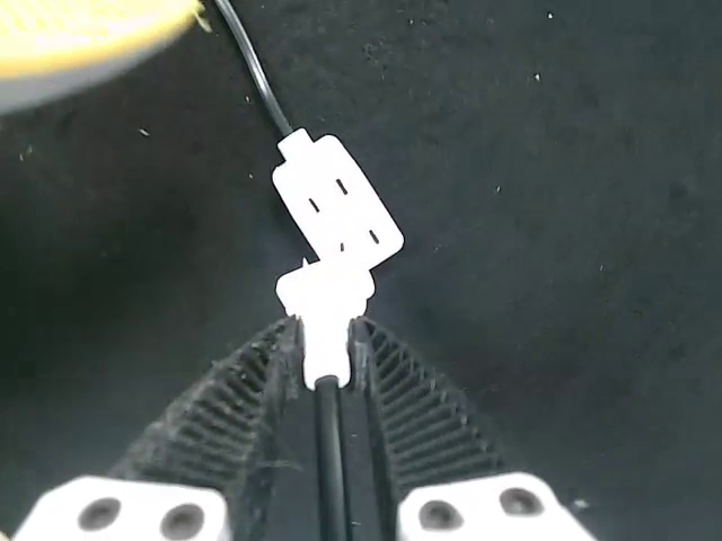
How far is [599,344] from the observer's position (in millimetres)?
223

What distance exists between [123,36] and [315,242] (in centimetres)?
9.3

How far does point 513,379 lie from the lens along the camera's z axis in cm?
22.1

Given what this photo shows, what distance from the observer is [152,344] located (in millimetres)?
200

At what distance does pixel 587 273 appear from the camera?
0.217 m

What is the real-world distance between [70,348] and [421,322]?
0.137m

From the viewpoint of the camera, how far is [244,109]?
0.623 ft

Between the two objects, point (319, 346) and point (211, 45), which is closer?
point (319, 346)

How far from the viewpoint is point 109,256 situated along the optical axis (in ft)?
0.632

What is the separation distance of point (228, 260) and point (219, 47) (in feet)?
0.255

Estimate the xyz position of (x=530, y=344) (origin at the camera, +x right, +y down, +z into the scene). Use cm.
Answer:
(7.5, 3.4, 21.9)

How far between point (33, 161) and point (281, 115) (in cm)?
9.0

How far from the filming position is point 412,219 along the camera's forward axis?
0.670 ft

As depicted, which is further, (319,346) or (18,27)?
(319,346)

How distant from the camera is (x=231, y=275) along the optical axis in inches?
7.84

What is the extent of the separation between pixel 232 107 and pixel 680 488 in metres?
0.262

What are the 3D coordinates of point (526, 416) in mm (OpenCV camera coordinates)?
(75, 67, 224)

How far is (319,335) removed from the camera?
0.418 feet

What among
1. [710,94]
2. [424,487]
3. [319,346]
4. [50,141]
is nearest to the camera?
[424,487]

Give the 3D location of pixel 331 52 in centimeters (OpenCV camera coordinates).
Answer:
(-0.9, -7.8, 19.0)

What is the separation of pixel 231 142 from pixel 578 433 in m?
0.192

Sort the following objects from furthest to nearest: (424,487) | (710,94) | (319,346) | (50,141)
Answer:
(710,94) → (50,141) → (319,346) → (424,487)

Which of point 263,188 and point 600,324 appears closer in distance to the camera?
point 263,188
